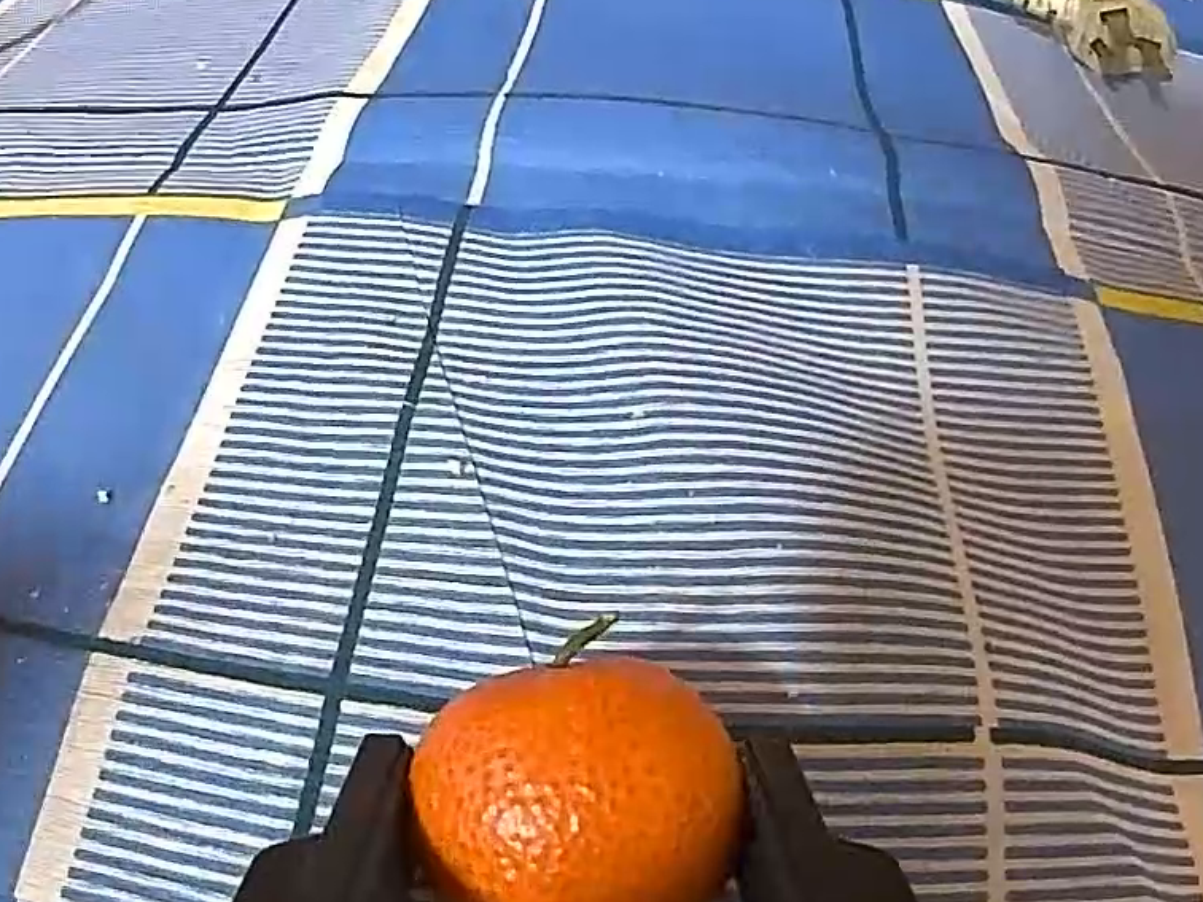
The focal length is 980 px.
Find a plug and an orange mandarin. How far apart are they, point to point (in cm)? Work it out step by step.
Plug: at (1116, 24), depth: about 24.2 cm
Orange mandarin: at (575, 804), depth: about 9.5 cm
Gap in the image plane: about 24.4 cm
Depth gap = 24.2 - 9.5 = 14.7 cm
Total distance = sqrt(gap in the image plane^2 + depth gap^2) = sqrt(24.4^2 + 14.7^2) = 28.5 cm
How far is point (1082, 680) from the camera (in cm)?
13.5
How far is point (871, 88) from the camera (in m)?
0.234
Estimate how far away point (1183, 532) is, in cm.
15.2
